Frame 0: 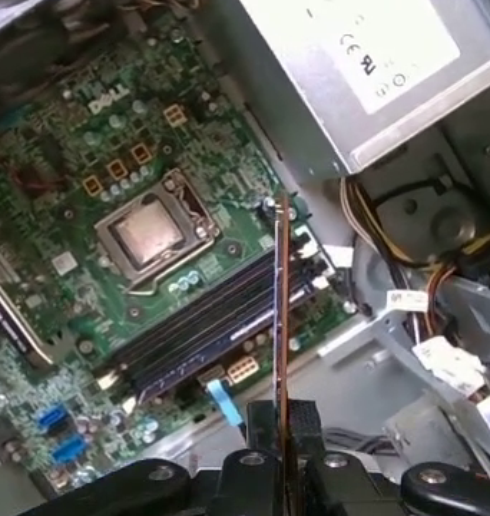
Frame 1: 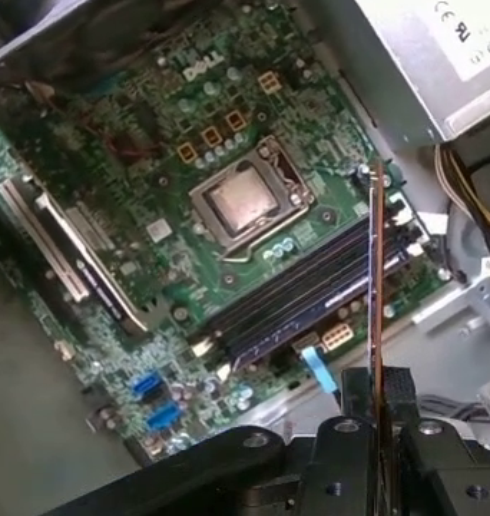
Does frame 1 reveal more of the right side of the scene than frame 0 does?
No.

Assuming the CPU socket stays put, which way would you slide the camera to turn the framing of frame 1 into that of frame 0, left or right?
Right.

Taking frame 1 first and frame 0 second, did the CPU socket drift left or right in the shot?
Left.

